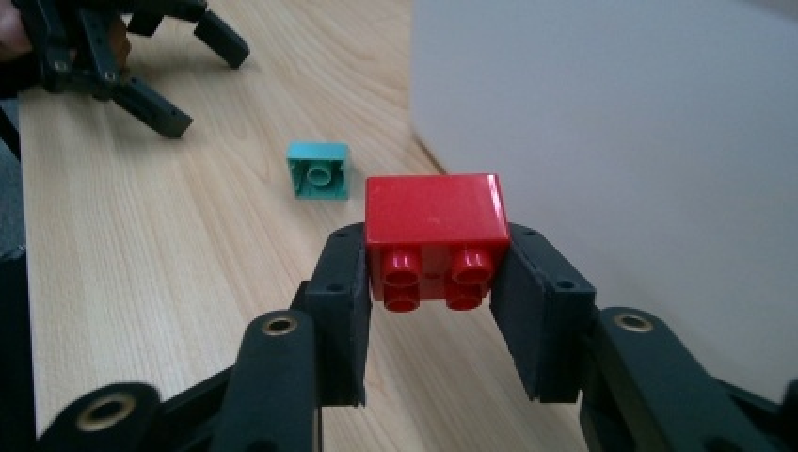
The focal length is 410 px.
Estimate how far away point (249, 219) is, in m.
0.228
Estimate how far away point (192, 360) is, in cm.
17.6
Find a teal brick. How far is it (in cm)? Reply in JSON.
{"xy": [320, 170], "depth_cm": 23.6}
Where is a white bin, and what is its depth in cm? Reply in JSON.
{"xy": [603, 142], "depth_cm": 13.1}
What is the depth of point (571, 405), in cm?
16.9
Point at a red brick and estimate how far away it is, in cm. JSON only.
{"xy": [431, 240], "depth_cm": 8.9}
